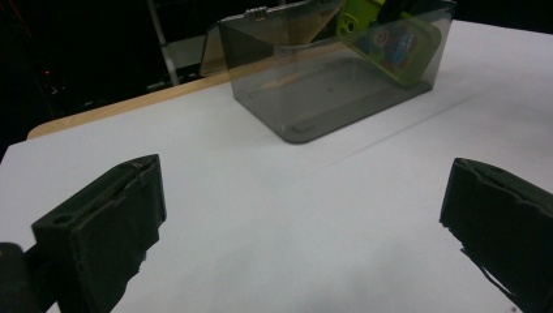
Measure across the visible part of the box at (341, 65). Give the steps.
True size ~ 25.4 cm
Edge pixels: (231, 82), (443, 50)
Size in pixels = sqrt((443 - 231)**2 + (82 - 50)**2) = 214 px
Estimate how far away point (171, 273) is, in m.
0.19
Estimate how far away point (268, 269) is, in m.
0.19
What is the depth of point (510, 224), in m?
0.07
